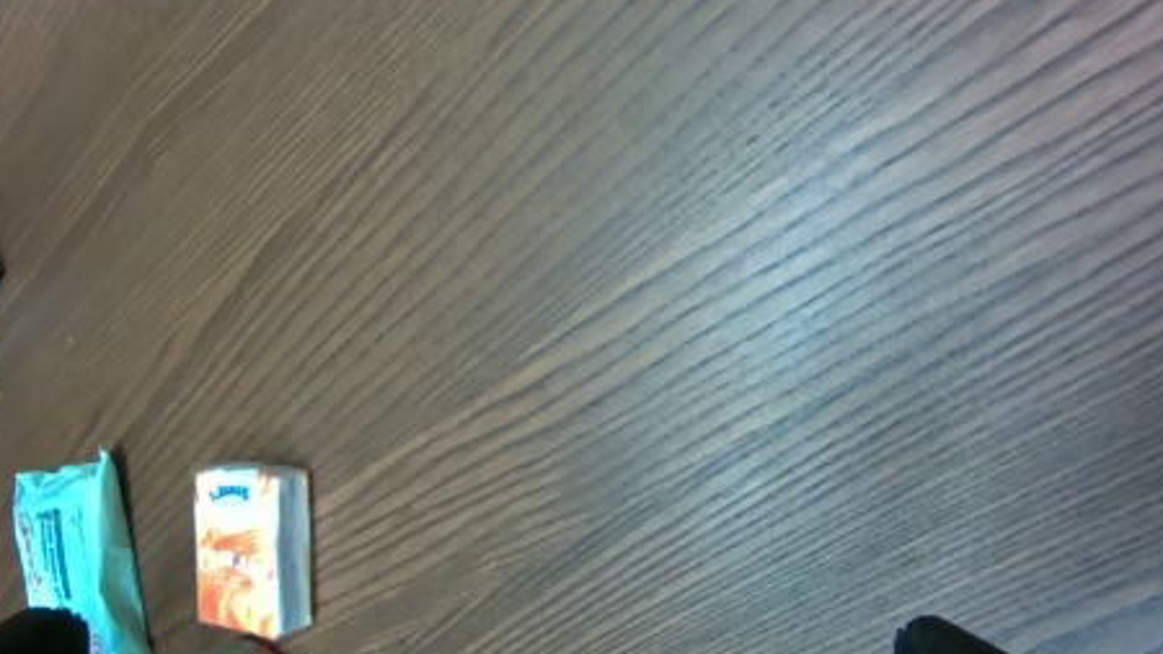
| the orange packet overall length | 0.078 m |
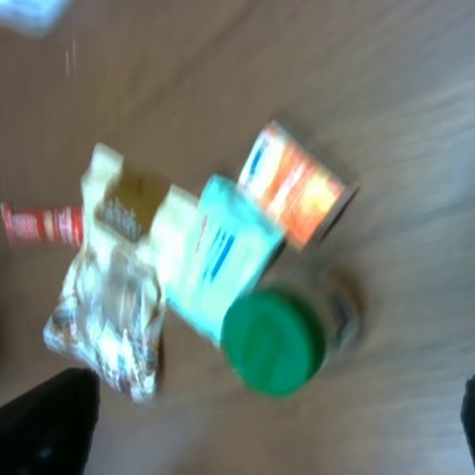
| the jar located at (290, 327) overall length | 0.107 m |
